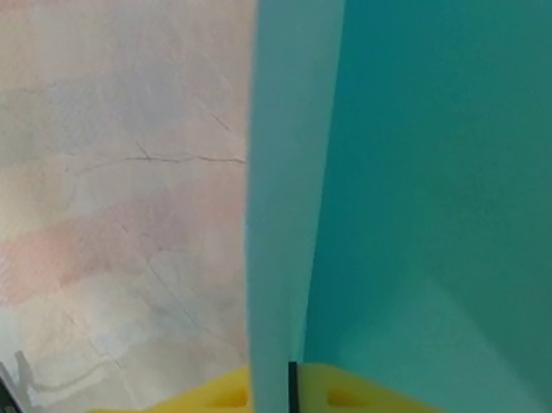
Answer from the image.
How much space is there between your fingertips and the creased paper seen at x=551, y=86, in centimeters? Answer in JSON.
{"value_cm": 5.6}
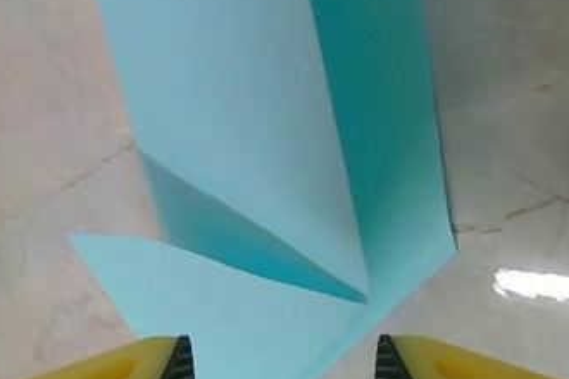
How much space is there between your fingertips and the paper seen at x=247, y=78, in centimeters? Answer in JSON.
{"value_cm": 5.3}
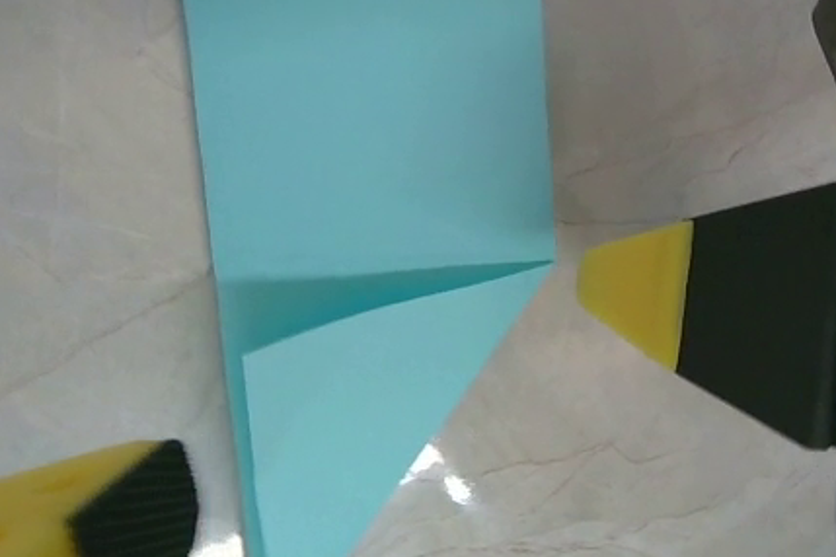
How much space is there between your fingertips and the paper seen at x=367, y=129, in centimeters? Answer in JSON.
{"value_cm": 14.2}
